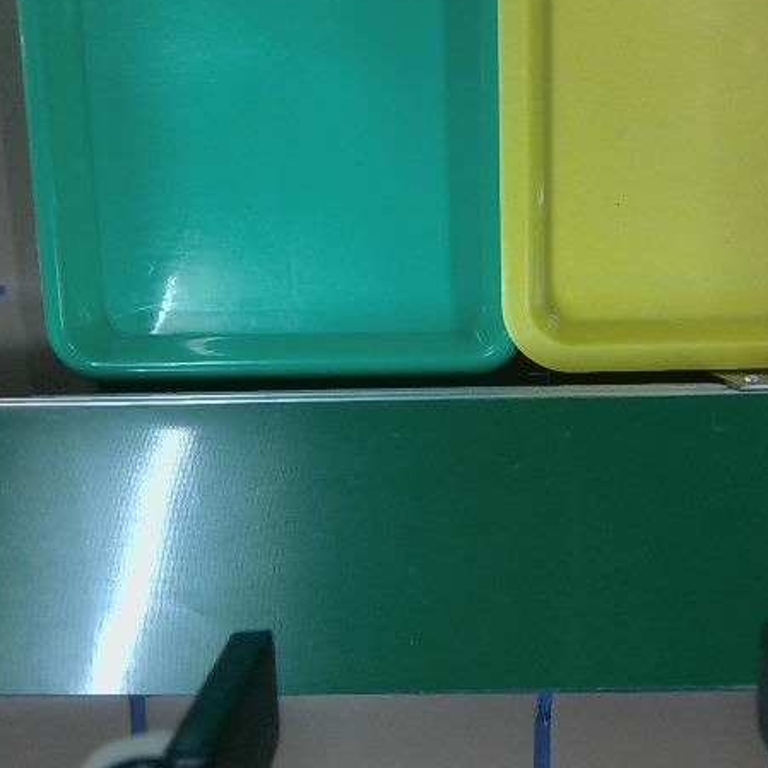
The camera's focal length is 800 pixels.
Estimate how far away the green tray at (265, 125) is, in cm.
41.1
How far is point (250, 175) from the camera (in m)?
0.428
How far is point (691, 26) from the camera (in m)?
0.414
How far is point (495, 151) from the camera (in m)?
0.406
